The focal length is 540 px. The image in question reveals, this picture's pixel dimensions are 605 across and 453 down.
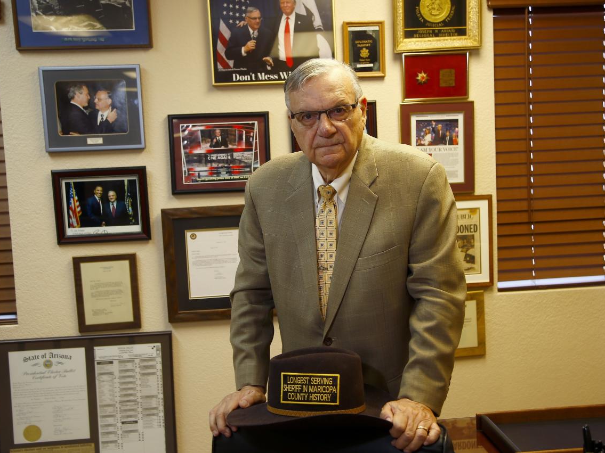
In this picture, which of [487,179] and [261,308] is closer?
[261,308]

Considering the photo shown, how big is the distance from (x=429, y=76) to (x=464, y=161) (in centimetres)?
39

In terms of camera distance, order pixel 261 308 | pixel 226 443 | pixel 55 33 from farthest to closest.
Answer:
pixel 55 33, pixel 261 308, pixel 226 443

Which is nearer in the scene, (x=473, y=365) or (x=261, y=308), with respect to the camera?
(x=261, y=308)

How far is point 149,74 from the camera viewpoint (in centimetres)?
223

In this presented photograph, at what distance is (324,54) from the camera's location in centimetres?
225

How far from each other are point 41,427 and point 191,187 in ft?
3.93

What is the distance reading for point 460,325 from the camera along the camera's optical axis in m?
1.33

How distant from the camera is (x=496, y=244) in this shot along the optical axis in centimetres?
242

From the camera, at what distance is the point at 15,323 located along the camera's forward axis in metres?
2.27

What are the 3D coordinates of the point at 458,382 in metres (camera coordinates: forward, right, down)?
(2.42, 0.70, 0.70)

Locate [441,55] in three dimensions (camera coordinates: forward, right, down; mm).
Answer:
(2273, 585, -723)

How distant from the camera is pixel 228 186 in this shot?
228 cm

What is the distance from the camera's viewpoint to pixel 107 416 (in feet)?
7.60

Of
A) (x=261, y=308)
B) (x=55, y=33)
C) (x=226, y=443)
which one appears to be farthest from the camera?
(x=55, y=33)

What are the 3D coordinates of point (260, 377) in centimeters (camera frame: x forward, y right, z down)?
(140, -11, 39)

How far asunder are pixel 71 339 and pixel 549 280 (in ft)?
7.04

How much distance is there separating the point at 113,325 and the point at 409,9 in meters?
1.82

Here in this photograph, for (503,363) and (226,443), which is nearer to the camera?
(226,443)

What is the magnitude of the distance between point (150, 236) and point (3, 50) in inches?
36.8

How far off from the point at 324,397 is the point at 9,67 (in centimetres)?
190

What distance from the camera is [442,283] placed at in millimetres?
1305

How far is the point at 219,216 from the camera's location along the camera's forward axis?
2.29 m
